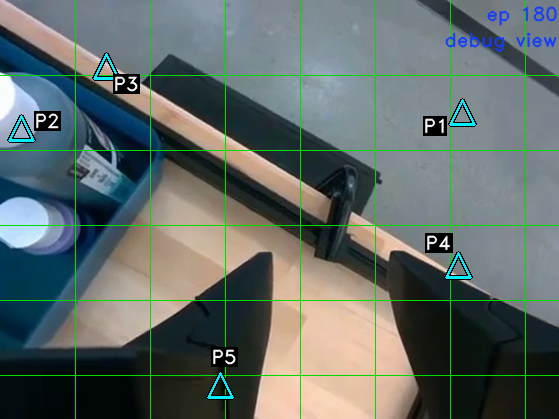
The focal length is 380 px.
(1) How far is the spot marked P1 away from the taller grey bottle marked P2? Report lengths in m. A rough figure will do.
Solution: Close to 1.40 m.
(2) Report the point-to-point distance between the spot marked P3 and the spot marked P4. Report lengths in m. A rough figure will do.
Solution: My estimate is 1.20 m.
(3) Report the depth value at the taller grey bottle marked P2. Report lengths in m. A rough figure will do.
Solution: About 0.16 m.
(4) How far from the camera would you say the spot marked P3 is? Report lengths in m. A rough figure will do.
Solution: Close to 0.32 m.
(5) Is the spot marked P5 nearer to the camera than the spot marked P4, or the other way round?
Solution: It looks like the spot marked P5 is nearer.
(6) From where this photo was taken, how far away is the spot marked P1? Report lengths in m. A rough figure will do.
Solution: 1.29 m.
